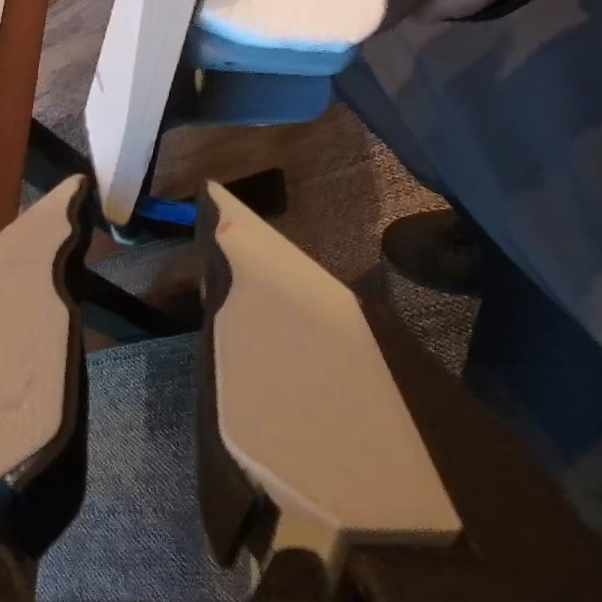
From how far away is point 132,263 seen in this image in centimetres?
104.5

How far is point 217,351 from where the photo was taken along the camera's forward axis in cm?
8.6

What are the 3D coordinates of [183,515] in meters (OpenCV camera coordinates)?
(-0.184, 0.309, 0.890)

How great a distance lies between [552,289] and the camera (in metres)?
0.23

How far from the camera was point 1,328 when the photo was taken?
8.1 cm

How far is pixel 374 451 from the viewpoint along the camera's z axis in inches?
3.09

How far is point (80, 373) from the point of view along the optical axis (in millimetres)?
77

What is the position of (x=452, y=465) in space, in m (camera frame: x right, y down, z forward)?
(0.016, 0.019, 0.079)

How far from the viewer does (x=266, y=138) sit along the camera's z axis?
1.03 m

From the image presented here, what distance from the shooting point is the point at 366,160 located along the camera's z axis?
0.98m

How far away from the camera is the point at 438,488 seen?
0.249 feet
